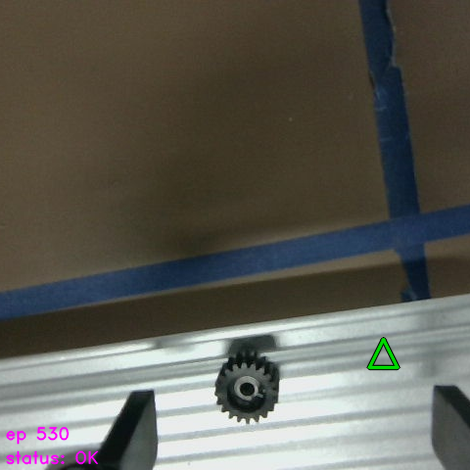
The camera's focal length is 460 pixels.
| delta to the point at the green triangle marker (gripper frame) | 1.3 inches right; 0.6 inches up; 0.1 inches forward |
